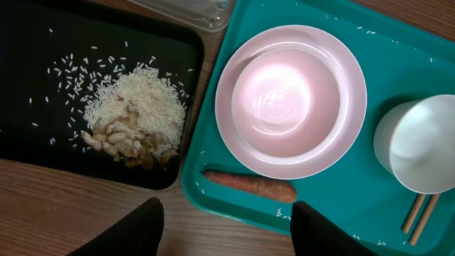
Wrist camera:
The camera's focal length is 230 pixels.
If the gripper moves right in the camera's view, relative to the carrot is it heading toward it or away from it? toward it
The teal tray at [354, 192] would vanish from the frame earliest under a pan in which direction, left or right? left
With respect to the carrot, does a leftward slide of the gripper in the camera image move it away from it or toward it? away from it
